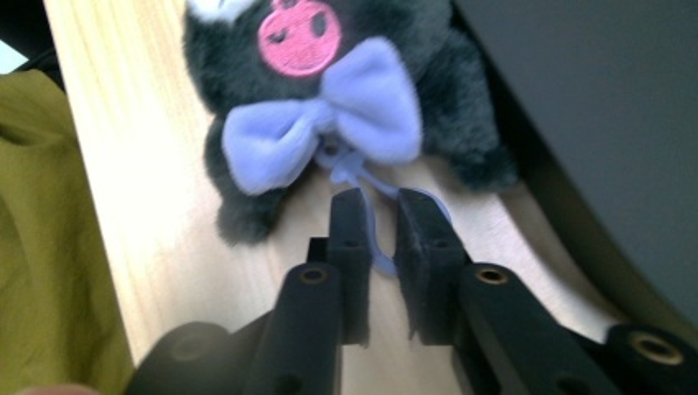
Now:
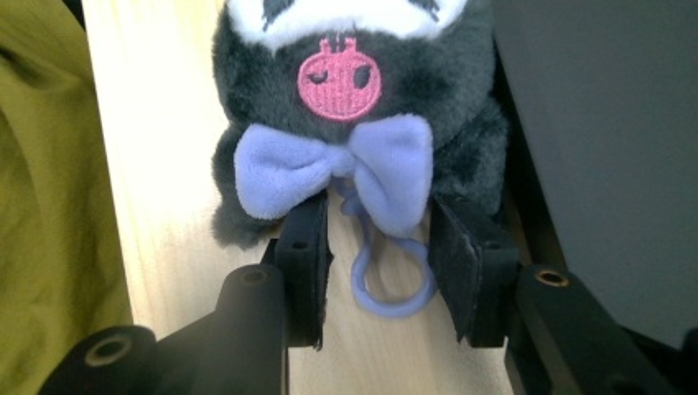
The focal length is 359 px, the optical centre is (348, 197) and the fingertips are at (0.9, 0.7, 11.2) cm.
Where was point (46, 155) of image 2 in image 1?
[32, 206]
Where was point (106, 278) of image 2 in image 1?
[102, 326]
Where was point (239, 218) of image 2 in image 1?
[240, 209]
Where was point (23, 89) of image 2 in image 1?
[7, 148]
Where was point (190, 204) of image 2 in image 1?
[180, 208]
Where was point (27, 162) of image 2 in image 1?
[12, 217]
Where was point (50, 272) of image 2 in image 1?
[42, 327]
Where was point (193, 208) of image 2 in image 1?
[185, 212]
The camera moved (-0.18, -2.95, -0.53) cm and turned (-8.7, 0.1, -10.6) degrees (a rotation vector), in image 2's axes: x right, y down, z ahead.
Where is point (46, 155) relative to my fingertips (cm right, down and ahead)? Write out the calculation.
Match in image 1: (32, 206)
Lens distortion: small
With the camera's turn undone = (32, 206) rotated by (8.7, -0.1, 10.6) degrees = (33, 92)
Disparity in y = 92 − 155 = -63 px
Pixels from centre = 92 − 197 = -105 px
Depth = (focal length × move down − pixels from centre × move ahead) / disparity = (359 × (-2.95) − (-105) × (-0.53)) / (-63) = (-1059.05 − 55.65) / (-63) = -1114.7 / (-63) = 17.7 cm
Right of the camera = (x − centre x) × depth / focal length = (46 − 348) × 17.7 / 359 = -14.9 cm
Down from the camera = (y − centre y) × depth / focal length = (155 − 197) × 17.7 / 359 = -2.1 cm
Offset = (right, down, depth) − fingertips = (-14.9, -2.1, 17.7) − (0.9, 0.7, 11.2) = (-15.8, -2.8, 6.5) cm
Between the fingers? no
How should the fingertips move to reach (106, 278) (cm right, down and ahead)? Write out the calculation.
Match in image 1: (102, 326)
Lens distortion: small
With the camera's turn undone = (102, 326) rotated by (8.7, -0.1, 10.6) degrees = (95, 222)
Disparity in y = 222 − 278 = -56 px
Pixels from centre = 222 − 197 = 25 px
Depth = (focal length × move down − pixels from centre × move ahead) / disparity = (359 × (-2.95) − 25 × (-0.53)) / (-56) = (-1059.05 − (-13.25)) / (-56) = -1045.8 / (-56) = 18.7 cm
Right of the camera = (x − centre x) × depth / focal length = (106 − 348) × 18.7 / 359 = -12.6 cm
Down from the camera = (y − centre y) × depth / focal length = (278 − 197) × 18.7 / 359 = 4.2 cm
Offset = (right, down, depth) − fingertips = (-12.6, 4.2, 18.7) − (0.9, 0.7, 11.2) = (-13.5, 3.5, 7.5) cm
Between the fingers? no
